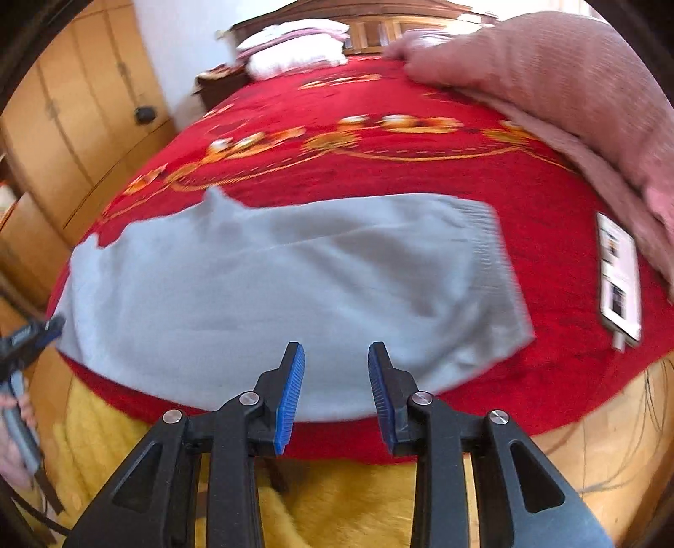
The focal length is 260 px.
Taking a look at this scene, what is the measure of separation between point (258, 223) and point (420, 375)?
189 mm

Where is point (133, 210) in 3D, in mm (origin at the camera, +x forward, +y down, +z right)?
(356, -134, -379)

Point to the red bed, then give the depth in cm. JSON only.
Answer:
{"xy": [379, 168], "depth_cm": 27.7}

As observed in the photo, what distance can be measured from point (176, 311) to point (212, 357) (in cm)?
6.5

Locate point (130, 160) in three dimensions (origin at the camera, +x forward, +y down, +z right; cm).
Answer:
(142.0, -99.4, -168.5)

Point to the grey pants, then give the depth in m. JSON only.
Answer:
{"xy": [274, 295], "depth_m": 0.191}

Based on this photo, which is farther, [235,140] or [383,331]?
[235,140]

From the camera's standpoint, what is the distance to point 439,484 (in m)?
0.04

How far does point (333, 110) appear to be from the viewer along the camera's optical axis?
0.45 metres

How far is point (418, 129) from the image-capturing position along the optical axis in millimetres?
337

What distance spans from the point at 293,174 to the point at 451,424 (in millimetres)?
303

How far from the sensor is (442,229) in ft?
0.57

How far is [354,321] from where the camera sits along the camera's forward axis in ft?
0.56

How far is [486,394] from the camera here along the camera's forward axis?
134mm

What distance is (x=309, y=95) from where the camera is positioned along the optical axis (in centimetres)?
61.0

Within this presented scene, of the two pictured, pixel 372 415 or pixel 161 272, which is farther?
pixel 161 272

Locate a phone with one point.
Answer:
(619, 278)

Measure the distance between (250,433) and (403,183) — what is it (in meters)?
0.26

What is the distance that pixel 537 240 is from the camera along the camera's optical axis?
18.8cm

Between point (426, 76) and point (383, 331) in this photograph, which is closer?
point (383, 331)
